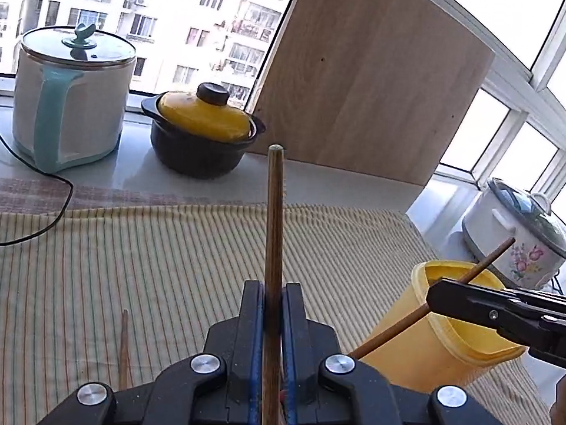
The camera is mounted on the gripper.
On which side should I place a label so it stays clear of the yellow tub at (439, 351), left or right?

left

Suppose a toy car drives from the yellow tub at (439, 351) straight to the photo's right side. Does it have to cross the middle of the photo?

no

